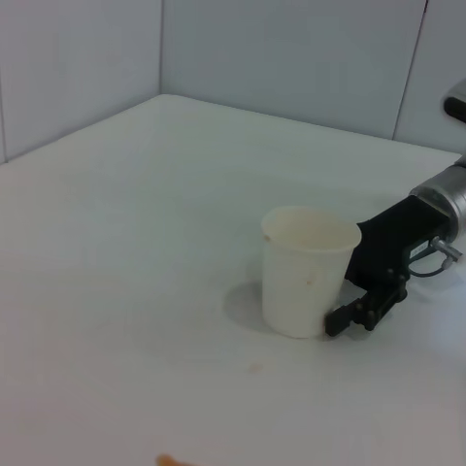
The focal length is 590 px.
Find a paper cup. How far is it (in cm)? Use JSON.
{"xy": [306, 272], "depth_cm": 39.9}
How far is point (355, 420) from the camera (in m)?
0.38
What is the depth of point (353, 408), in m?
0.38
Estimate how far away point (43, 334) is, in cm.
41.2
